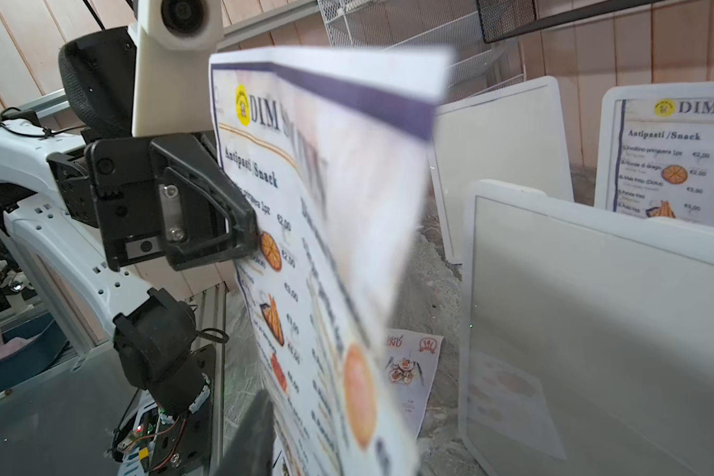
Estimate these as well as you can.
Operator: If the robot picked up the DIM SUM INN menu seen at (323, 118) and set it down at the paper seen at (414, 348), would the object move farther from the camera or closer to the camera?
Robot: Farther
Operator: Which sideways direction is toward the paper seen at (414, 348) for the gripper, left or right?
Robot: Right
Operator: In this photo, which way must the paper seen at (414, 348) travel vertically to reach the DIM SUM INN menu seen at (323, 118): up or down?
Robot: Up
